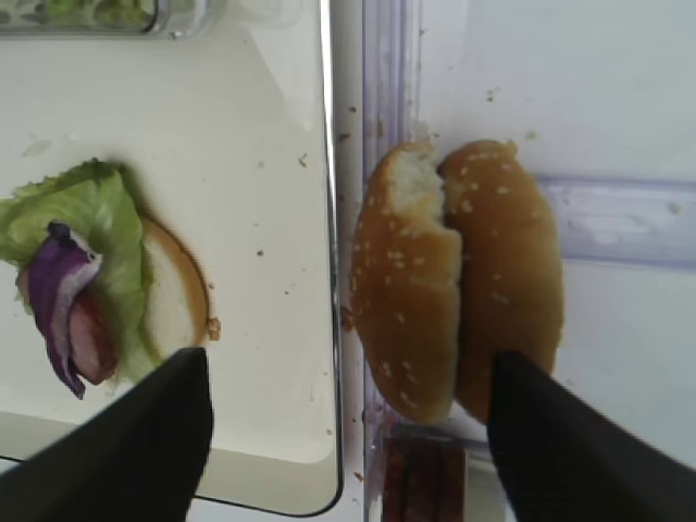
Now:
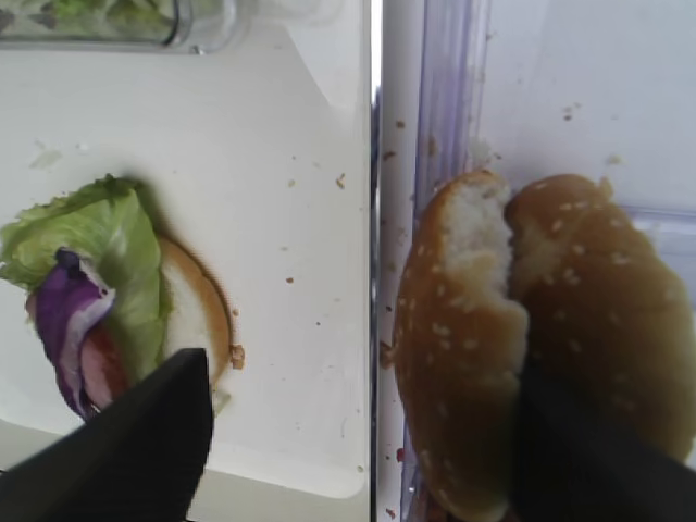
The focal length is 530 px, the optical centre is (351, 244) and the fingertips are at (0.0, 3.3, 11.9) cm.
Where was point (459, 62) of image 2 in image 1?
[398, 54]
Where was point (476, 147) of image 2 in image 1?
[417, 127]
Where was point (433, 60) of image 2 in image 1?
[376, 53]
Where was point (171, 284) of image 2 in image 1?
[152, 257]
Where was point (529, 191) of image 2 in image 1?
[453, 150]
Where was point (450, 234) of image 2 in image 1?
[395, 185]
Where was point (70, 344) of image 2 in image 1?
[60, 308]
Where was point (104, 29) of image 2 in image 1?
[91, 23]
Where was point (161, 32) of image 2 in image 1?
[142, 23]
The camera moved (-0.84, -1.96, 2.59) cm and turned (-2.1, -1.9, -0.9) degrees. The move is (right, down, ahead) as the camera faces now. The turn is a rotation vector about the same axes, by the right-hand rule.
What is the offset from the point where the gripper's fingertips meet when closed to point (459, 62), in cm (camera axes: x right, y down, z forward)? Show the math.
Match in image 1: (398, 54)
Lens distortion: small
Without the rotation = (398, 54) rotated by (2.1, 1.9, 0.9) degrees = (420, 32)
Parallax in x = 420 - 459 = -39 px
Pixels from centre = 420 - 351 = 69 px
Depth = (focal length * move right - pixels from centre * move ahead) / parallax = (530 * (-0.84) - 69 * 2.59) / (-39) = (-445.2 - 178.71) / (-39) = -623.91 / (-39) = 16.0 cm
Right of the camera = (x - centre x) * depth / focal length = (459 - 351) * 16.0 / 530 = 3.3 cm
Down from the camera = (y - centre y) * depth / focal length = (62 - 244) * 16.0 / 530 = -5.5 cm
Offset = (right, down, depth) - fingertips = (3.3, -5.5, 16.0) - (0.0, 3.3, 11.9) = (3.3, -8.8, 4.1) cm
Is that point where the fingertips would close? no
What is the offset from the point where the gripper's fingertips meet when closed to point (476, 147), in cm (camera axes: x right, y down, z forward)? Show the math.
Match in image 1: (417, 127)
Lens distortion: small
Without the rotation = (417, 127) rotated by (2.1, 1.9, 0.9) degrees = (438, 107)
Parallax in y = 107 - 147 = -40 px
Pixels from centre = 107 - 244 = -137 px
Depth = (focal length * move down - pixels from centre * move ahead) / parallax = (530 * (-1.96) - (-137) * 2.59) / (-40) = (-1038.8 - (-354.83)) / (-40) = -683.97 / (-40) = 17.1 cm
Right of the camera = (x - centre x) * depth / focal length = (476 - 351) * 17.1 / 530 = 4.0 cm
Down from the camera = (y - centre y) * depth / focal length = (147 - 244) * 17.1 / 530 = -3.1 cm
Offset = (right, down, depth) - fingertips = (4.0, -3.1, 17.1) - (0.0, 3.3, 11.9) = (4.0, -6.4, 5.2) cm
Is that point where the fingertips would close? no
